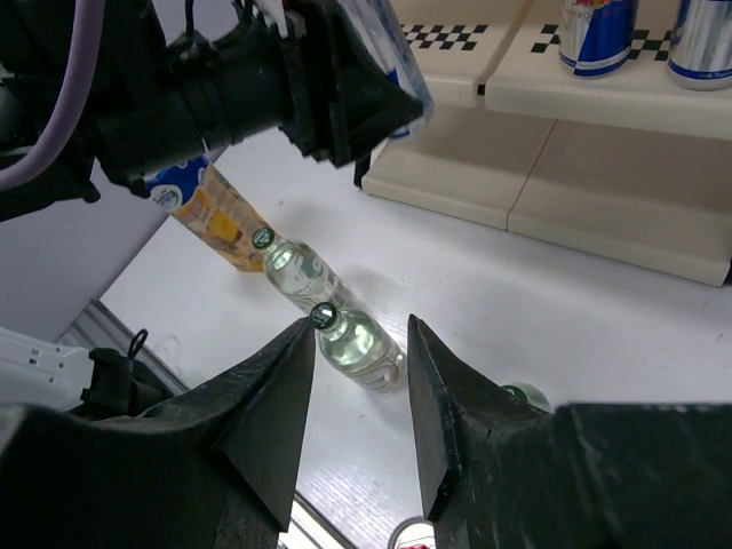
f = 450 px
For the fingertips to be even with the can located at (596, 29), the arm must advance 25.7cm.
Laterally, the can located at (596, 29) lies away from the gripper tips by 16.1cm to the right.
